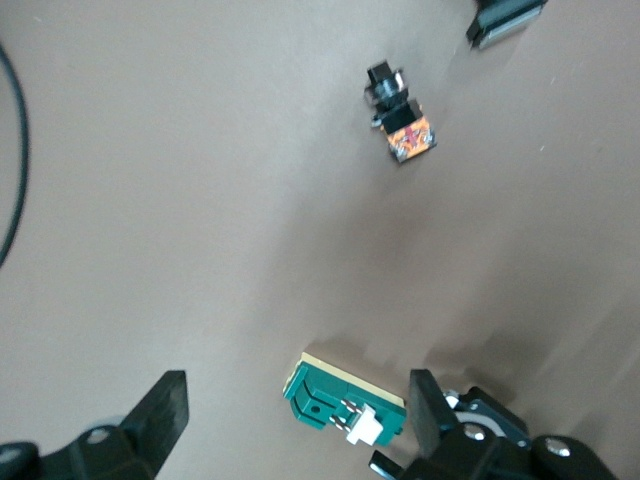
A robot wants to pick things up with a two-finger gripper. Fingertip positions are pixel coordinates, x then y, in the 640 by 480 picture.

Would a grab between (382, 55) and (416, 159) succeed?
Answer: Yes

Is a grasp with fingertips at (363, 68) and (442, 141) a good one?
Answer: Yes

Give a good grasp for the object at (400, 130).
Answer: [[359, 129], [426, 96]]

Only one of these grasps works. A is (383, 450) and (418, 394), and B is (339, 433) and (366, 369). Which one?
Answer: B

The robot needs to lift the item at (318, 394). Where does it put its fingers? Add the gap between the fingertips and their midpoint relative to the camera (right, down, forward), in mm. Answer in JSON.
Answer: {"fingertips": [[327, 430], [363, 370]], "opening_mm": 81, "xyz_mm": [23, 162, 391]}

